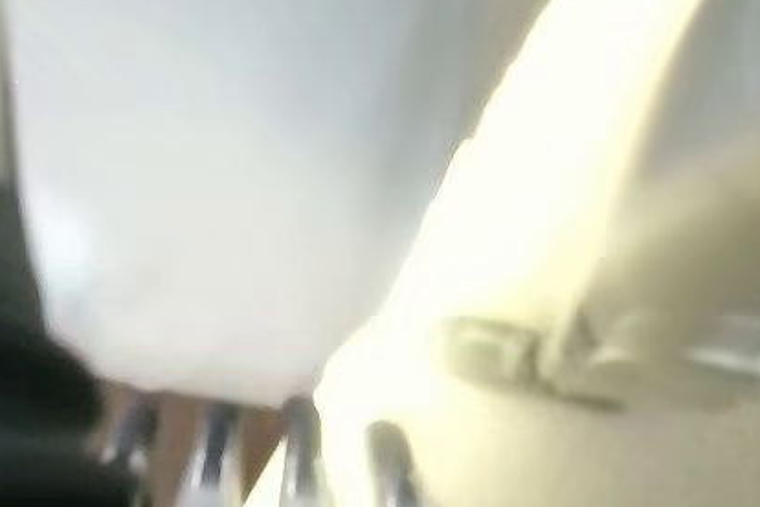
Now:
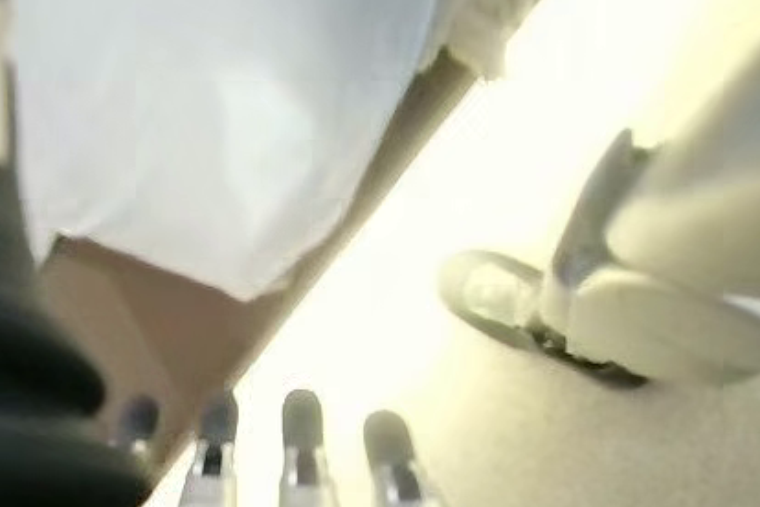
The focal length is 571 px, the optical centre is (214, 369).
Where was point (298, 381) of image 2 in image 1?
hidden
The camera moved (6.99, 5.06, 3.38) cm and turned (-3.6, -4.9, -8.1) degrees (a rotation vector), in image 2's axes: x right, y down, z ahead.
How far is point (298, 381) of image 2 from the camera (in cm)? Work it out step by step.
In image 1: hidden, so can't triangulate
Estimated depth ≈ 56.3 cm
